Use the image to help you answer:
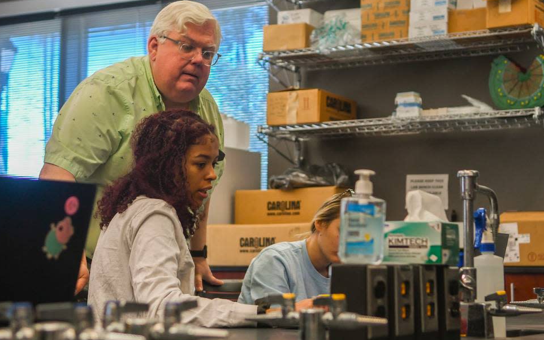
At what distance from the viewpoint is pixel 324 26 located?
4.46 metres

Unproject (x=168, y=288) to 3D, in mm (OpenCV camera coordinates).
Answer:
(-197, 228, 1534)

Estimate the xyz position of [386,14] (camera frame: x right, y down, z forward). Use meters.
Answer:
(0.61, -0.83, 4.24)

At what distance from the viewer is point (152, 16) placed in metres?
5.59

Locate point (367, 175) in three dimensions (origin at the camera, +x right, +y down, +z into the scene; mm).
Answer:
(145, 9, 1211)

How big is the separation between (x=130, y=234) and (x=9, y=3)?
16.1 feet

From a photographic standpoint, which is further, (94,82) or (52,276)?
(94,82)

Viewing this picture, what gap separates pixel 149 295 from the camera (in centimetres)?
153

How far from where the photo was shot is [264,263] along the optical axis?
2277 millimetres

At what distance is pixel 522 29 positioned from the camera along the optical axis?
3898mm

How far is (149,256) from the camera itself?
63.0 inches

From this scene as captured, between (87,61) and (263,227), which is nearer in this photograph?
(263,227)

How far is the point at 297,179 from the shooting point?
4.35m

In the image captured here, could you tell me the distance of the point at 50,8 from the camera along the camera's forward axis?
5934 millimetres

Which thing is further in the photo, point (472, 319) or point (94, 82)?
point (94, 82)

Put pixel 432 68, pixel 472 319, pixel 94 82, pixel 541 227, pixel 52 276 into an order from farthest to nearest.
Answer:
pixel 432 68 > pixel 541 227 > pixel 94 82 > pixel 472 319 > pixel 52 276

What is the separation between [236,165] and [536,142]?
170 centimetres

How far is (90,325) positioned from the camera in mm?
726

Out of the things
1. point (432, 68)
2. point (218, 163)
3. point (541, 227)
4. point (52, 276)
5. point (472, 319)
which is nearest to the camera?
point (52, 276)

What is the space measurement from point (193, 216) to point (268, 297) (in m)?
0.90

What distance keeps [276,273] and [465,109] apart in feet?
7.14

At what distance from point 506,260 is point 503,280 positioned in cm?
218

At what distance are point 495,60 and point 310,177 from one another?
116 centimetres
